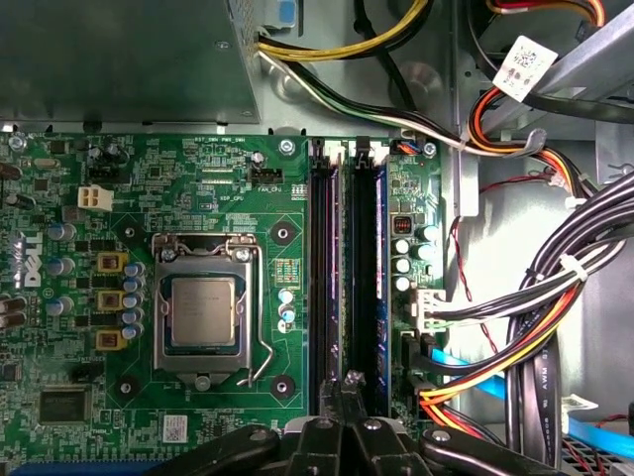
1. How much more distant from the viewpoint is the spot at pixel [300, 174] than the spot at pixel [541, 97]?
A: 6.1 cm
B: 8.9 cm
A: 6.1 cm
2. Given the spot at pixel [405, 50] and the spot at pixel [542, 357], return the one farther from the camera.
A: the spot at pixel [542, 357]
B: the spot at pixel [405, 50]
B: the spot at pixel [405, 50]
3. Depth to the spot at pixel [165, 143], please.
A: 33.6 cm
B: 6.6 cm
C: 11.4 cm
D: 19.5 cm
D: 19.5 cm
4. Work out how far the spot at pixel [542, 118] is from the camera's viewpoint.
A: 18.1 cm
B: 10.6 cm
C: 6.2 cm
A: 18.1 cm
5. Give me the depth of the spot at pixel [422, 144].
A: 19.6 cm
B: 5.9 cm
C: 10.8 cm
A: 19.6 cm
